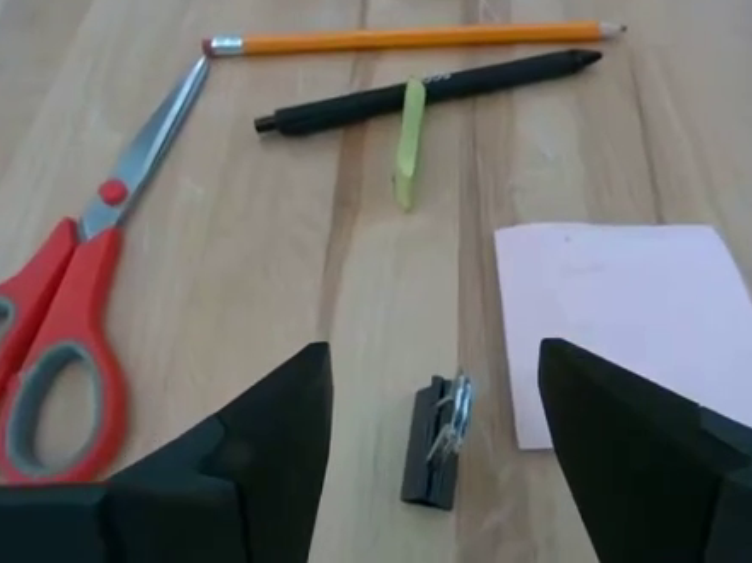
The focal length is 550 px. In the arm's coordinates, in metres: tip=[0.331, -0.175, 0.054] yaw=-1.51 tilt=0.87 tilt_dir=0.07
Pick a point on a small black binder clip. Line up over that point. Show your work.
Small black binder clip: at (437, 446)
Spot straight below the gripper: (417, 429)
Error right in the picture ≈ 0.006 m
Error up in the picture ≈ -0.004 m
Picture right, in the arm's axes = (cos(yaw), sin(yaw)) = (cos(-1.51), sin(-1.51)) = (0.061, -0.998)
Picture up, in the arm's axes = (-sin(yaw), cos(yaw)) = (0.998, 0.061)
Move = error right × picture right + error up × picture up = 0.006 × (0.061, -0.998) + (-0.004) × (0.998, 0.061) = (-0.004, -0.006) m
New position = tip + move = (0.331, -0.175) + (-0.004, -0.006) = (0.327, -0.181) m
Length of the move = √((-0.004)² + (-0.006)²) = 0.007 m
Lined up already (within 0.02 m)? 0.007 < 0.02, so yes
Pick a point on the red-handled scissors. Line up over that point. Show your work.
Red-handled scissors: at (28, 350)
Spot straight below the gripper: (417, 429)
Error right in the picture ≈ -0.131 m
Error up in the picture ≈ 0.028 m
Picture right, in the arm's axes = (cos(yaw), sin(yaw)) = (cos(-1.51), sin(-1.51)) = (0.061, -0.998)
Picture up, in the arm's axes = (-sin(yaw), cos(yaw)) = (0.998, 0.061)
Move = error right × picture right + error up × picture up = -0.131 × (0.061, -0.998) + 0.028 × (0.998, 0.061) = (0.020, 0.132) m
New position = tip + move = (0.331, -0.175) + (0.020, 0.132) = (0.351, -0.043) m
Length of the move = √(0.020² + 0.132²) = 0.134 m
Lined up already (within 0.02 m)? 0.134 ≥ 0.02, so no
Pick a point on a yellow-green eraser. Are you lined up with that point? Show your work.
Yellow-green eraser: at (411, 140)
Spot straight below the gripper: (417, 429)
Error right in the picture ≈ 0.001 m
Error up in the picture ≈ 0.098 m
Picture right, in the arm's axes = (cos(yaw), sin(yaw)) = (cos(-1.51), sin(-1.51)) = (0.061, -0.998)
Picture up, in the arm's axes = (-sin(yaw), cos(yaw)) = (0.998, 0.061)
Move = error right × picture right + error up × picture up = 0.001 × (0.061, -0.998) + 0.098 × (0.998, 0.061) = (0.098, 0.005) m
New position = tip + move = (0.331, -0.175) + (0.098, 0.005) = (0.429, -0.170) m
Length of the move = √(0.098² + 0.005²) = 0.098 m
Lined up (within 0.02 m)? 0.098 ≥ 0.02, so no
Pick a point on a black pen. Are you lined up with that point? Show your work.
Black pen: at (435, 89)
Spot straight below the gripper: (417, 429)
Error right in the picture ≈ 0.012 m
Error up in the picture ≈ 0.136 m
Picture right, in the arm's axes = (cos(yaw), sin(yaw)) = (cos(-1.51), sin(-1.51)) = (0.061, -0.998)
Picture up, in the arm's axes = (-sin(yaw), cos(yaw)) = (0.998, 0.061)
Move = error right × picture right + error up × picture up = 0.012 × (0.061, -0.998) + 0.136 × (0.998, 0.061) = (0.136, -0.004) m
New position = tip + move = (0.331, -0.175) + (0.136, -0.004) = (0.467, -0.179) m
Length of the move = √(0.136² + (-0.004)²) = 0.136 m
Lined up (within 0.02 m)? 0.136 ≥ 0.02, so no
